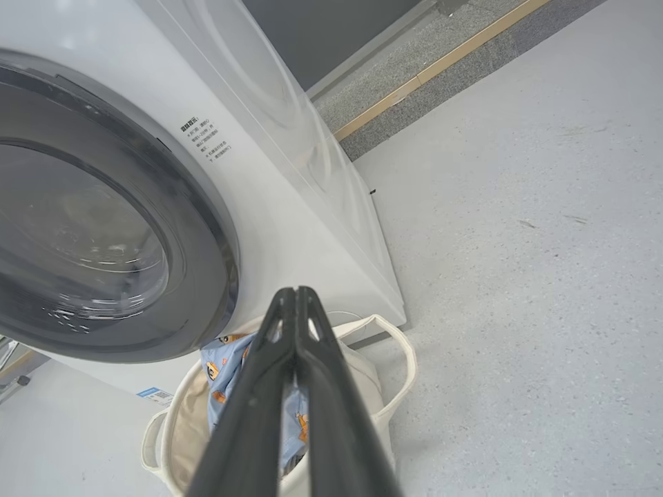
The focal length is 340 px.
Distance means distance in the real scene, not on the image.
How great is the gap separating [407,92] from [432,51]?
144 millimetres

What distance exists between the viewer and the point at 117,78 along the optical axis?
329 millimetres

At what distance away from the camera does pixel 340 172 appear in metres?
0.76

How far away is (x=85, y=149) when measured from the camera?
34.5 cm

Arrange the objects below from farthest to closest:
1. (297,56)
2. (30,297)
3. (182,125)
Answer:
(297,56)
(30,297)
(182,125)

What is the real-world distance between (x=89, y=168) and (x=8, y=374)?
2.43m

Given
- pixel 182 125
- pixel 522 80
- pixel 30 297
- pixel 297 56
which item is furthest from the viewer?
pixel 297 56

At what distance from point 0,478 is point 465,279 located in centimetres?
200.1

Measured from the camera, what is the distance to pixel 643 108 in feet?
2.35

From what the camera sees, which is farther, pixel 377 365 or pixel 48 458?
pixel 48 458

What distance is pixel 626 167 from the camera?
65.6cm

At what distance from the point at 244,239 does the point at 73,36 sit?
27.9 centimetres

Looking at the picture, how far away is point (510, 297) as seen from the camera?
61.2 cm

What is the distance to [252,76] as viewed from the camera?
0.50m

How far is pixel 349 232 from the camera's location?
0.56 m

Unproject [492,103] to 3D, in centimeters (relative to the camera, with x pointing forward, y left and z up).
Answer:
(98.7, -42.9, 39.1)

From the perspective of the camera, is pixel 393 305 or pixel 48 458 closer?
pixel 393 305

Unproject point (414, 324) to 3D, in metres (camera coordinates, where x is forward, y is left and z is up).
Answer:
(0.668, -0.158, -0.147)

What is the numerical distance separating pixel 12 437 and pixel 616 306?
2.32 metres

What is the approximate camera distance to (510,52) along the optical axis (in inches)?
40.61

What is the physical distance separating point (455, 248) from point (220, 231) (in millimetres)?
513

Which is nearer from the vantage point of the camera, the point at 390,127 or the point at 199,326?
the point at 199,326

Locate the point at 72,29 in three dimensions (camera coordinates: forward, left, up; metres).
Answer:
(0.299, 0.238, 0.204)
